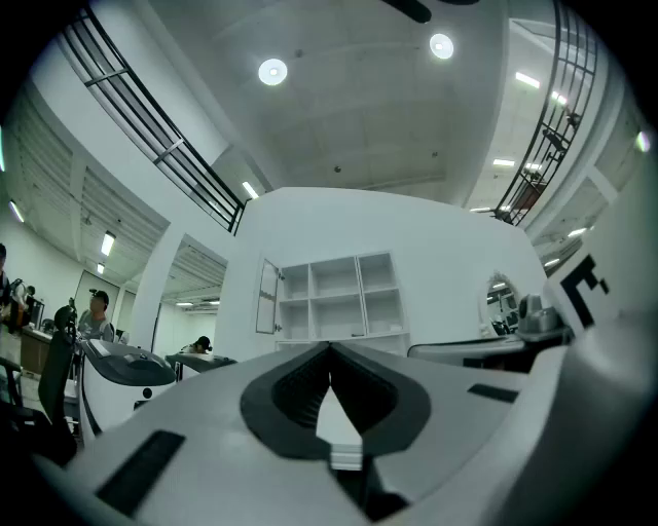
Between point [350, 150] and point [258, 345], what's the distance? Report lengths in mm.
Roughly 5377 millimetres.

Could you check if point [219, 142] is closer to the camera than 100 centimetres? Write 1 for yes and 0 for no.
0

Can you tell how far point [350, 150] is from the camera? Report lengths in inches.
Close to 163.4 inches.

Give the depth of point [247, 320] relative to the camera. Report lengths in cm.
157.0 centimetres, roughly.

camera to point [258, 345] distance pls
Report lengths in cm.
Roughly 140.3 centimetres from the viewpoint.

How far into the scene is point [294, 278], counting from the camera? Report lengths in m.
The camera is 1.565 metres from point [294, 278].

